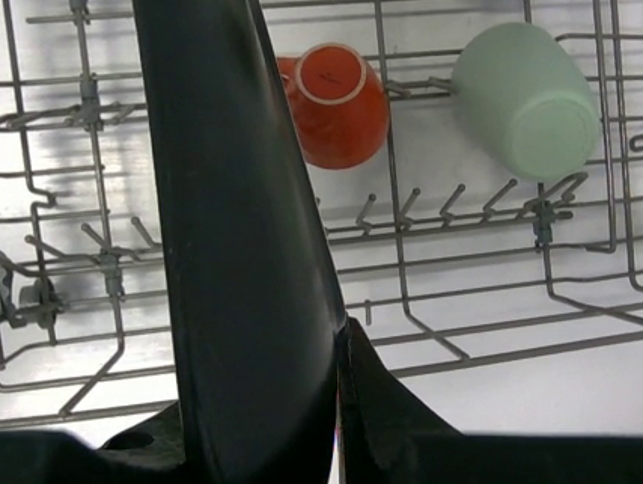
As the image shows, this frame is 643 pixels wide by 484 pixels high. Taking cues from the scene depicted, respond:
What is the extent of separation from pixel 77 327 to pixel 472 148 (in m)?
0.321

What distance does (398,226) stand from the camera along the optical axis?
43.6cm

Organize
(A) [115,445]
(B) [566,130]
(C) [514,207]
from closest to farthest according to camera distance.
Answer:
(A) [115,445] → (B) [566,130] → (C) [514,207]

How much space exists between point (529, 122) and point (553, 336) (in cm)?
23.0

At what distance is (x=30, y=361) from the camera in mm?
437

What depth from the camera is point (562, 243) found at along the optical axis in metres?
0.442

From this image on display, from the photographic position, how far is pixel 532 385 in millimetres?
482

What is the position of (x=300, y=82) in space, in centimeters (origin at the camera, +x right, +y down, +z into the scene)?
(-1.1, -8.7, 32.5)

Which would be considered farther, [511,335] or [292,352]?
[511,335]

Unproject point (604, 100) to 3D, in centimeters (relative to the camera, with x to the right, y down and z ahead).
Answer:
(20.8, -10.4, 43.2)

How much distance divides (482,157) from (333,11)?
15.1 cm

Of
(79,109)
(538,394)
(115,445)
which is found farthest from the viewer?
(538,394)

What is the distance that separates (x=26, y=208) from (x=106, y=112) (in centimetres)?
9.4

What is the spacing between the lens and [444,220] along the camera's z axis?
0.437 m

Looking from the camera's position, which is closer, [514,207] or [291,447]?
[291,447]

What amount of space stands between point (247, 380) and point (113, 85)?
38.7 centimetres

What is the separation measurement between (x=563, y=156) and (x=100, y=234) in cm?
32.0

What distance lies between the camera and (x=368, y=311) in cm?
45.3

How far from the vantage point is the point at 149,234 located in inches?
17.17

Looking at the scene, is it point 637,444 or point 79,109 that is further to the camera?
point 79,109

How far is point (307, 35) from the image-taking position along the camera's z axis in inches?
16.75

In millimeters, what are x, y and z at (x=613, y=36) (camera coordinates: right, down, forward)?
(216, -151, 434)

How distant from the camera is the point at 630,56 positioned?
0.439 metres
